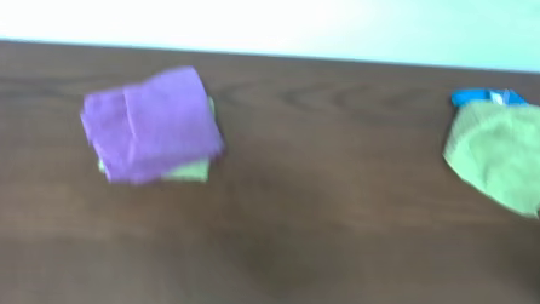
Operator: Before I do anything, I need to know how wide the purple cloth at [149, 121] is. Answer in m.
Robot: 0.159 m
